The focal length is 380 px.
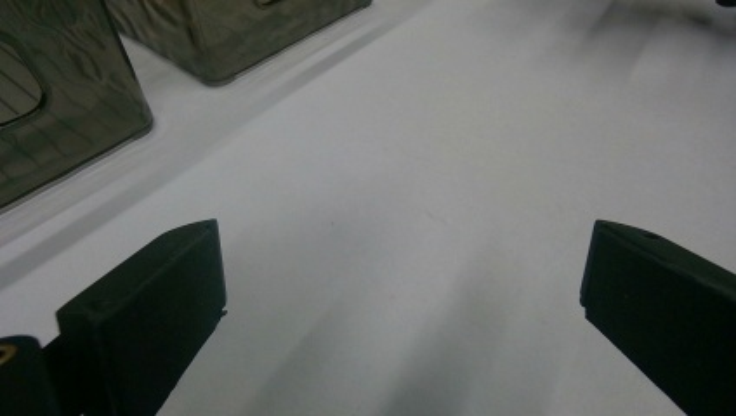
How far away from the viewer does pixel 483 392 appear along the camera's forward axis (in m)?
0.121

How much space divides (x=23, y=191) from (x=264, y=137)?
0.315 feet

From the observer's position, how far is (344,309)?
134mm

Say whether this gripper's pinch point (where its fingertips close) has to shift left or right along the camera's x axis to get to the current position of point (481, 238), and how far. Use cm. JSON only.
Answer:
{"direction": "right", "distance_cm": 3.8}

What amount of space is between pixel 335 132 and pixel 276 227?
2.47 inches

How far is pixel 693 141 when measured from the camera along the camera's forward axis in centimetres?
21.3

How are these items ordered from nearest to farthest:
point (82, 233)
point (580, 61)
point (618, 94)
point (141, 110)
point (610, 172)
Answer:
point (82, 233)
point (141, 110)
point (610, 172)
point (618, 94)
point (580, 61)

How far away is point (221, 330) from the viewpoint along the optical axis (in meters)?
0.125

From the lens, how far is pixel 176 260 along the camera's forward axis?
69 millimetres

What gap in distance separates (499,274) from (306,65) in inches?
6.27

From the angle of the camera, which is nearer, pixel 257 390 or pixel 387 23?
pixel 257 390

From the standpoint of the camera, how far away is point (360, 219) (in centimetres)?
15.8

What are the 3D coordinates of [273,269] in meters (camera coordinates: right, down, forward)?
(-0.035, 0.023, 0.140)

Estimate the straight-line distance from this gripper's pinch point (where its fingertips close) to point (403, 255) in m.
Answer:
0.039

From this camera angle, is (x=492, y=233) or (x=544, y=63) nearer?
(x=492, y=233)

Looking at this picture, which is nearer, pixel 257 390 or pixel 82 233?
pixel 257 390

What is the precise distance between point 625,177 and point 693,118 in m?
0.086

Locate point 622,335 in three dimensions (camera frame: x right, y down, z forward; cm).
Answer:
(5.2, 2.6, 7.6)

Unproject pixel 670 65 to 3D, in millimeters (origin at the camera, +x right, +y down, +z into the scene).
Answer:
(217, -101, 265)

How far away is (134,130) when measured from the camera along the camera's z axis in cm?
17.1

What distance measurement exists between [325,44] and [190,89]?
88mm

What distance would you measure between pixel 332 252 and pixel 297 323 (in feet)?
0.100

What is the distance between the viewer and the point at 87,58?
0.456 ft

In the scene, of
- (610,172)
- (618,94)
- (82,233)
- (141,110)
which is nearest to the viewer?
(82,233)

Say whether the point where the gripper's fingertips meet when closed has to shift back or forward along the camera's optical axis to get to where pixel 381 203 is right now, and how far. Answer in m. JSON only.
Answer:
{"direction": "forward", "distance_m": 0.052}

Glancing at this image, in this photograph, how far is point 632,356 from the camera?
74 mm

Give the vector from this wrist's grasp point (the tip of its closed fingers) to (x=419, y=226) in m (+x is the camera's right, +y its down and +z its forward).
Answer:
(0.012, 0.001, 0.046)
